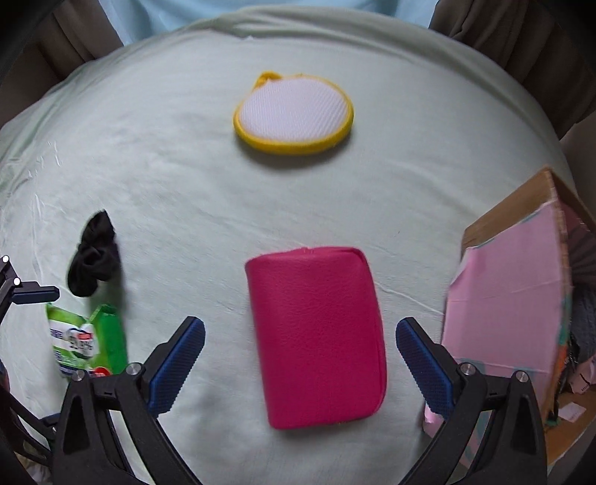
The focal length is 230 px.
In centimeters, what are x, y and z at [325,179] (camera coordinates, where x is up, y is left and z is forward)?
(5.5, -2.1, 16.3)

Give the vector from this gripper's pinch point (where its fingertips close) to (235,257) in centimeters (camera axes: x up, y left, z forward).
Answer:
(3.4, 4.2, 1.7)

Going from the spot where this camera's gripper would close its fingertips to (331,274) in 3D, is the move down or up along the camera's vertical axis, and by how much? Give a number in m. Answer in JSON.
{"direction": "up", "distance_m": 0.027}

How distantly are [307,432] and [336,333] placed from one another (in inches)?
3.05

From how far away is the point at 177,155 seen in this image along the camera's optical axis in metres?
0.17

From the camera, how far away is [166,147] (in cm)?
17.5

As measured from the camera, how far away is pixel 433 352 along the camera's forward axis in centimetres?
7.4

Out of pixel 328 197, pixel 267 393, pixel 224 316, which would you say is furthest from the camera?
pixel 328 197

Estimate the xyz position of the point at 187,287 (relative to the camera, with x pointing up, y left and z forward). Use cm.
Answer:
(-2.2, 7.4, 14.0)

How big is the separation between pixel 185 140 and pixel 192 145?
0.50 inches

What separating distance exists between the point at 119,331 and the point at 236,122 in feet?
0.63

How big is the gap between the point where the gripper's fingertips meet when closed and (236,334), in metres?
0.04

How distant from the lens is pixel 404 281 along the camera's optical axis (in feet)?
0.46

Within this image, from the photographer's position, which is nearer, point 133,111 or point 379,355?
point 379,355

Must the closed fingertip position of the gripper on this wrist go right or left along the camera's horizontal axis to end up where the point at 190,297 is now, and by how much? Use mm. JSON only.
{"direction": "left", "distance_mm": 72}

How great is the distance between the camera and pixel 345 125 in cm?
16.2

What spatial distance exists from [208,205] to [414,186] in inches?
6.34

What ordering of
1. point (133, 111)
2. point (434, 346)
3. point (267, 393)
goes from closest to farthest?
1. point (434, 346)
2. point (267, 393)
3. point (133, 111)

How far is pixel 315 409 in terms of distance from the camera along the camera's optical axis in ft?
0.30

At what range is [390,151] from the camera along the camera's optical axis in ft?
0.56

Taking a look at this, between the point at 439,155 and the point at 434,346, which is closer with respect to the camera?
the point at 434,346

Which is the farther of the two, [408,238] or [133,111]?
[133,111]

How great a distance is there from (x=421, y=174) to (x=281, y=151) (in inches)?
4.67

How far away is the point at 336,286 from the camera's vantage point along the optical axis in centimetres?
10.5

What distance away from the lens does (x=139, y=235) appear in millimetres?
150

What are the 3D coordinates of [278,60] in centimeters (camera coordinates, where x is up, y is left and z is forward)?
(25.1, 2.5, 21.6)

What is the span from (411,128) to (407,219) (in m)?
0.11
